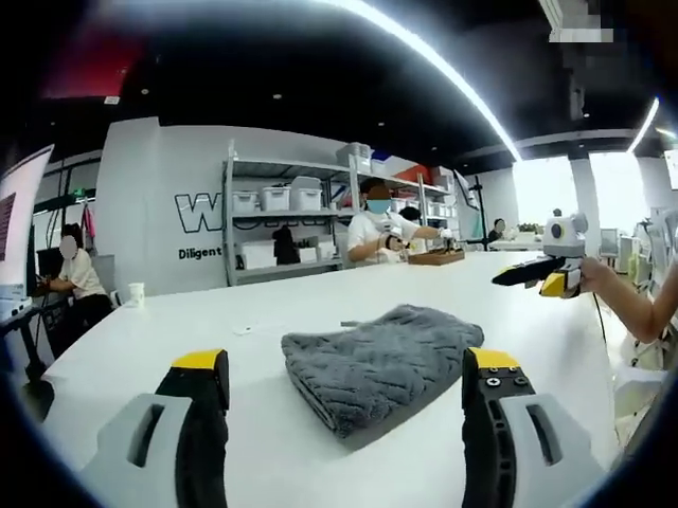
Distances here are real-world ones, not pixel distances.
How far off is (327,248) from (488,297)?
95.49 inches

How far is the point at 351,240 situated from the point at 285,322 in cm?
116.9

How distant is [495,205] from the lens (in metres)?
4.572

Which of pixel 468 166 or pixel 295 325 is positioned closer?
pixel 295 325

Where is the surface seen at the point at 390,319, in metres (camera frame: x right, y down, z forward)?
(0.077, 0.107, 0.349)

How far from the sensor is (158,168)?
1810mm

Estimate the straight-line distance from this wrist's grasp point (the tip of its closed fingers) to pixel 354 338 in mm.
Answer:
179

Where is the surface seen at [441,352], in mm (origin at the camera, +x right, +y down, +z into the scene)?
(116, 117, 229)

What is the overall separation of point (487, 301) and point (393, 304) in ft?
0.819

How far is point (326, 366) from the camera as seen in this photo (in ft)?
0.700

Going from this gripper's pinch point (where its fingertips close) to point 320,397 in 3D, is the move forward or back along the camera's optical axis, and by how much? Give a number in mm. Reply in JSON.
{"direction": "forward", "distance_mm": 39}

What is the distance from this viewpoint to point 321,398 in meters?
0.162

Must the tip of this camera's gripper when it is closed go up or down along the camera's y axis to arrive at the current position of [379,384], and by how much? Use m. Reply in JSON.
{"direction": "down", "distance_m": 0.070}

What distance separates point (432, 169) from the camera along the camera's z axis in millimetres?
4638

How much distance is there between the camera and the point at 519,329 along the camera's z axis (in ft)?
0.945

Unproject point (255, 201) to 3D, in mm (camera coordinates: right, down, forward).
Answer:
(-925, -552, 2221)

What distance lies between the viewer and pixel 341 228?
128.88 inches

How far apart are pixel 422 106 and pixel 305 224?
2438 millimetres

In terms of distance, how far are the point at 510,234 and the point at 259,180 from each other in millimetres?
3804

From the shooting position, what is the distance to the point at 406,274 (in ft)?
3.252

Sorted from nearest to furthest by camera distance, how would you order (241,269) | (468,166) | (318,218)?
(241,269)
(318,218)
(468,166)

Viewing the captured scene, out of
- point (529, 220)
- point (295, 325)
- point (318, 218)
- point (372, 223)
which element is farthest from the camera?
point (529, 220)

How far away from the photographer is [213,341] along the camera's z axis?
35.4 centimetres

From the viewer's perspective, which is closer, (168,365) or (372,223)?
(168,365)

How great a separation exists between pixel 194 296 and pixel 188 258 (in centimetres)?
182.0

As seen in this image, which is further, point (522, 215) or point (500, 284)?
point (522, 215)

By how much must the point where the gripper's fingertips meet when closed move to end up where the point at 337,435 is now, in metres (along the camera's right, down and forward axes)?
(-0.002, 0.105, 0.021)
